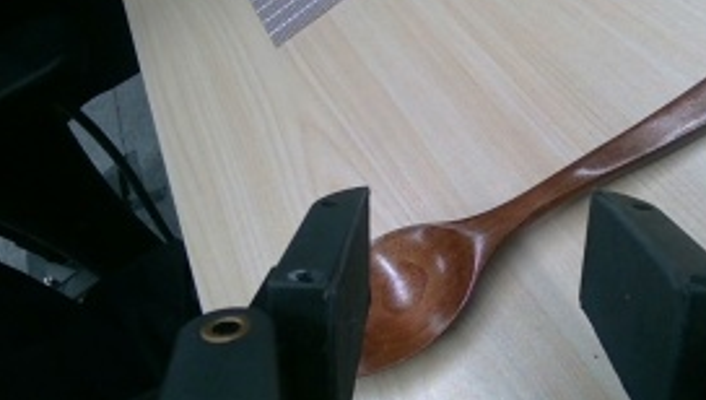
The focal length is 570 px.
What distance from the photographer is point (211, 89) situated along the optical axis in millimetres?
296

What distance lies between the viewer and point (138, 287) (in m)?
0.409

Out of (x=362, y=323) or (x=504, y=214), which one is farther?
(x=504, y=214)

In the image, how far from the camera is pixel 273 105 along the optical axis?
0.265 meters

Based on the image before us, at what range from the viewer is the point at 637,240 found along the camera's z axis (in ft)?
0.258

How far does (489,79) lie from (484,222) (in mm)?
68

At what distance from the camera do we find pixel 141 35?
0.362 m

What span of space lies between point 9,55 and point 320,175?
0.308m

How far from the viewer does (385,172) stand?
213 mm

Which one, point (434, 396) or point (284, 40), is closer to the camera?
point (434, 396)

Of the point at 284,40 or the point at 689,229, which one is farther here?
the point at 284,40

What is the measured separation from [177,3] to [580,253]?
0.299 meters

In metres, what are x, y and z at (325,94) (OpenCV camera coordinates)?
(-0.011, -0.046, 0.250)

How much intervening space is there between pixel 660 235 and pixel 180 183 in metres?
0.229

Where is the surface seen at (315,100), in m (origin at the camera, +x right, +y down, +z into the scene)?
(-0.016, -0.044, 0.253)

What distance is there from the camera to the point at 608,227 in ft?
0.292

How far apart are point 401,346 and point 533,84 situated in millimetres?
105

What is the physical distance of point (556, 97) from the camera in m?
0.190

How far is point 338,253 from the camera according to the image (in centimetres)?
8.2

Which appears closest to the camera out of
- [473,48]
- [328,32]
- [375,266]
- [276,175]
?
[375,266]

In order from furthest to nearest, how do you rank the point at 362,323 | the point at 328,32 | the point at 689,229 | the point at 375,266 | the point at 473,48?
the point at 328,32
the point at 473,48
the point at 375,266
the point at 689,229
the point at 362,323

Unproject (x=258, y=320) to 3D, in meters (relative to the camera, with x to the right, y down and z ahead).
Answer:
(-0.012, 0.015, 0.073)

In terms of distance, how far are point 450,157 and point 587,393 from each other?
92 millimetres
